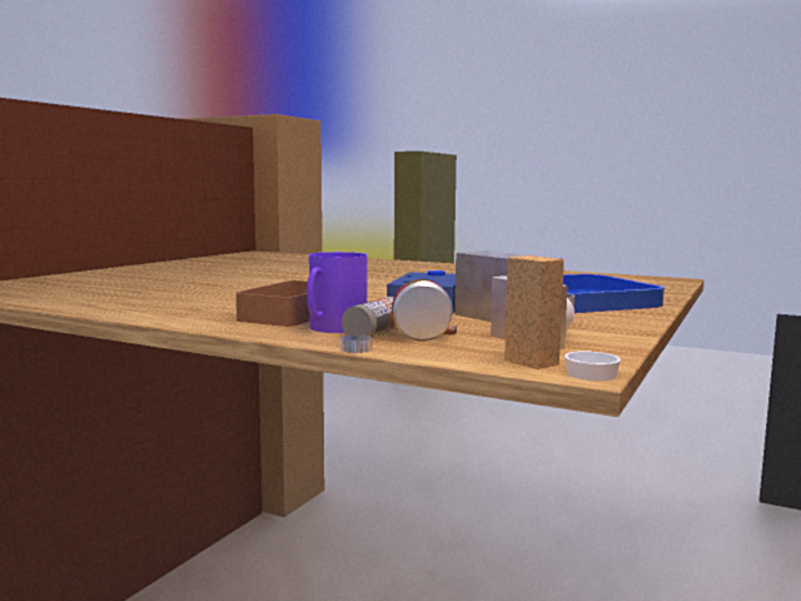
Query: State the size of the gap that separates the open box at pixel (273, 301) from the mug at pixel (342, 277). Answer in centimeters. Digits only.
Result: 2.2
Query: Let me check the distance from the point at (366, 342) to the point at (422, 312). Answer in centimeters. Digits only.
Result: 10.4
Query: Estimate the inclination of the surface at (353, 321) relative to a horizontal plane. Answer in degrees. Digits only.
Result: 90
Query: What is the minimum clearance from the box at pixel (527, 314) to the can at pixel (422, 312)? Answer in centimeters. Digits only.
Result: 12.1
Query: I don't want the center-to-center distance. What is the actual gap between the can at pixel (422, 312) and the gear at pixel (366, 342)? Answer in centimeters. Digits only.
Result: 5.2
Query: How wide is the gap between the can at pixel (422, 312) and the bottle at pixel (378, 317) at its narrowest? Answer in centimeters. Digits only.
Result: 0.9
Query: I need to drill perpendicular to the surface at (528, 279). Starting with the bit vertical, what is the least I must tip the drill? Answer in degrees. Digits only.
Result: 90
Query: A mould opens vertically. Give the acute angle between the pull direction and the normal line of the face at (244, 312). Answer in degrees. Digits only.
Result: 90
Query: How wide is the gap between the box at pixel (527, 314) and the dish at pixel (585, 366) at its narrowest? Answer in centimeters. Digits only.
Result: 2.1
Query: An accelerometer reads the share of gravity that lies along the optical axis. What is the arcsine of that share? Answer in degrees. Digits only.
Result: 9
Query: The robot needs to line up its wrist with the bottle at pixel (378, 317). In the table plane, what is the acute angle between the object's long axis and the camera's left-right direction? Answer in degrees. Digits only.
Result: 62
